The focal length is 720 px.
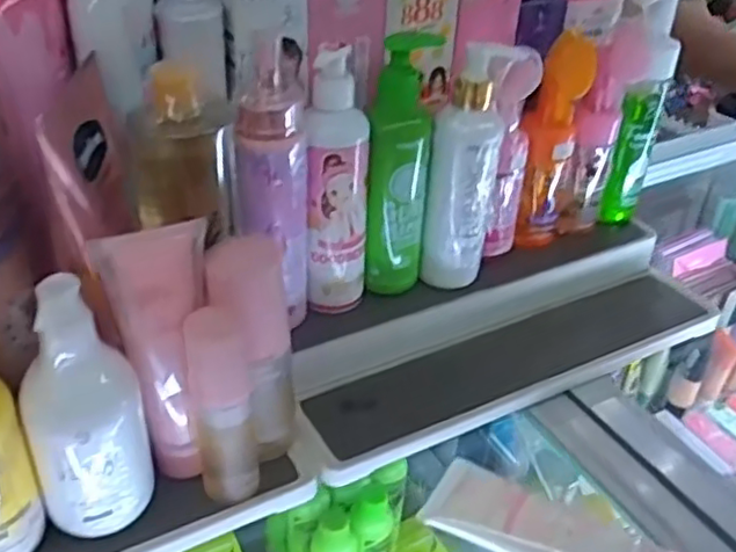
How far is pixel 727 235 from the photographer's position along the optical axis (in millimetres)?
961

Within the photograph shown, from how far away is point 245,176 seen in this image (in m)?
0.440

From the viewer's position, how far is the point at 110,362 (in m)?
0.373

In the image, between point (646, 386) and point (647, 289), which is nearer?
point (647, 289)

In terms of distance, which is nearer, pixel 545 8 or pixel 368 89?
pixel 368 89

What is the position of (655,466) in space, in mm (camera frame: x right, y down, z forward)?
(192, 128, 494)

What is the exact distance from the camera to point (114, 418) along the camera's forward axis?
0.372 meters

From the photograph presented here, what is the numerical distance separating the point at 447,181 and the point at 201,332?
0.739ft

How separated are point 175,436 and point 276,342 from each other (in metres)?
0.085

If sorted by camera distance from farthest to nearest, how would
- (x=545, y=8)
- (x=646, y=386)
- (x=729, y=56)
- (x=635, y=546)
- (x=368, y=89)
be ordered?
1. (x=729, y=56)
2. (x=646, y=386)
3. (x=545, y=8)
4. (x=368, y=89)
5. (x=635, y=546)

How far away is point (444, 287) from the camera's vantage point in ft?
1.865

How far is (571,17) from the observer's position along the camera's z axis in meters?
0.600

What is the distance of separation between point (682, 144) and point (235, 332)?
867 mm

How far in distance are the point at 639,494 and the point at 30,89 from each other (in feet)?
1.467

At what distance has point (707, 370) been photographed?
34.17 inches

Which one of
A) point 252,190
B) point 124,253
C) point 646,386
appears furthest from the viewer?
point 646,386

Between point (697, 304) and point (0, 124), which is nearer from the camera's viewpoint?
point (0, 124)

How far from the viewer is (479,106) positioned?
0.493 m

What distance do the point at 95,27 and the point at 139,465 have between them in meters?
0.249

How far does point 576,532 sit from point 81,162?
0.340m

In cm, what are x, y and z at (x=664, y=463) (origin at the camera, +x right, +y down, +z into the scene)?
(19.8, 12.6, 49.5)

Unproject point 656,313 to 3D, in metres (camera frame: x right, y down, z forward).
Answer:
(0.245, 0.032, 0.629)

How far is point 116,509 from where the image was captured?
398mm
